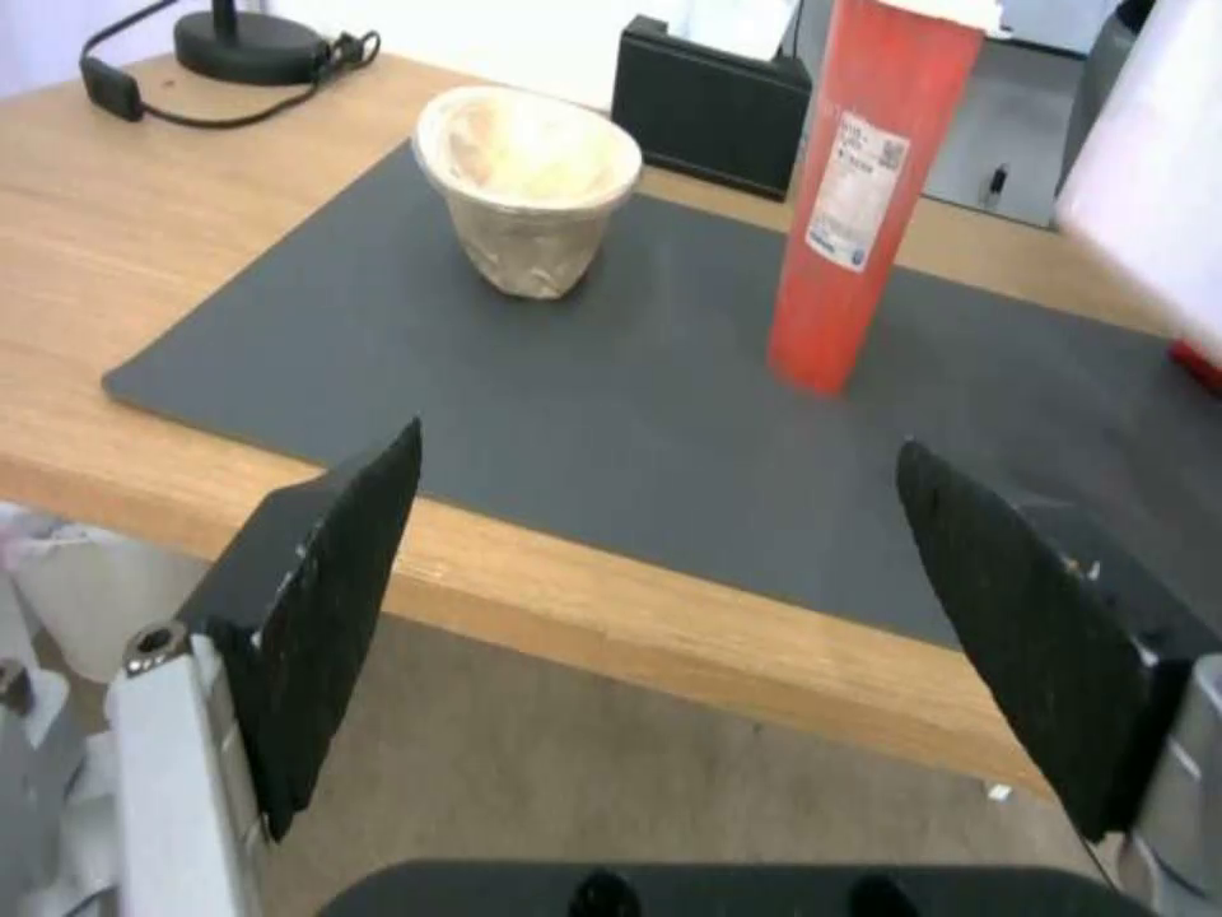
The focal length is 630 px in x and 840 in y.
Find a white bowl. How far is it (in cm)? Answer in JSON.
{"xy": [532, 173], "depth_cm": 48.8}
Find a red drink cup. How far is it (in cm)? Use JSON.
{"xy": [898, 61], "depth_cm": 30.7}
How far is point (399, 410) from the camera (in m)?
0.318
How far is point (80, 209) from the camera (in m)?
0.386
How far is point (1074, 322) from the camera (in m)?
0.570
